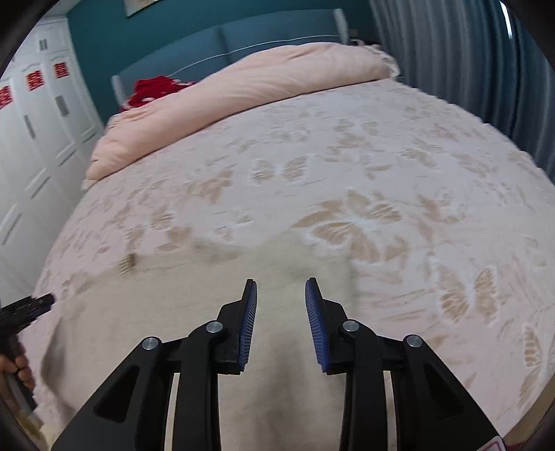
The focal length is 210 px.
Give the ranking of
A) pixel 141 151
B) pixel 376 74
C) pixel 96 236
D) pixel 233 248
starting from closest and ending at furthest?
pixel 233 248 < pixel 96 236 < pixel 141 151 < pixel 376 74

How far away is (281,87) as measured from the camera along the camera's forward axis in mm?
788

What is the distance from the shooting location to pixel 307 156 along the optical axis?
16.44 inches

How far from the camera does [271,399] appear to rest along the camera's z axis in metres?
0.148

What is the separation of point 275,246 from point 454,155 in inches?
17.59

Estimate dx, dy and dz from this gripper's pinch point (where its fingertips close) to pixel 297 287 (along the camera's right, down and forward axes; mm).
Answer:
(18, 20, 96)

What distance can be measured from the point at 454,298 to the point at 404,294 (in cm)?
6.5

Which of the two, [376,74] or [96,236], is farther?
[376,74]

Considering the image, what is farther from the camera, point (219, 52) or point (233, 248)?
point (219, 52)

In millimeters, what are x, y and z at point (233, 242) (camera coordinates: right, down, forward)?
(-63, 13, 298)

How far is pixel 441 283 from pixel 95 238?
0.709 m

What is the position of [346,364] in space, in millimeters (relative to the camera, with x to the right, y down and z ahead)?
(23, 46, 63)

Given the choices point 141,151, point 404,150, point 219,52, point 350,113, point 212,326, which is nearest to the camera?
point 212,326

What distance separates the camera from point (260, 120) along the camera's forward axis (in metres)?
0.653

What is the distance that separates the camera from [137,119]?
76.0cm

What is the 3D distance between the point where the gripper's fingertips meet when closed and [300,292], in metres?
0.096

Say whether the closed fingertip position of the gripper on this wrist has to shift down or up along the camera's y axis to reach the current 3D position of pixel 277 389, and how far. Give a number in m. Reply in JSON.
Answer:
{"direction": "down", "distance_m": 0.101}

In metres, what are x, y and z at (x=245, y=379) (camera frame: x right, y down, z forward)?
(-0.031, 0.135, 0.166)

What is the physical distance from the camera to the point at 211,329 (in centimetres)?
7.4

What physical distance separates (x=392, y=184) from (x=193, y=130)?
2.549ft

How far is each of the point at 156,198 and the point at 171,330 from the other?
35.0 cm

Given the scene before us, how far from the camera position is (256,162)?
0.446 meters

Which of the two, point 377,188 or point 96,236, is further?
point 96,236

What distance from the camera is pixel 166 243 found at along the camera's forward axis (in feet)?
1.079

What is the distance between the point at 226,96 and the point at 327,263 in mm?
821

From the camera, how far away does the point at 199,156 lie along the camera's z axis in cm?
54.8

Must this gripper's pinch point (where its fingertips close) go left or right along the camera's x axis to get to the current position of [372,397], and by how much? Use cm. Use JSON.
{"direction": "right", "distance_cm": 2.5}
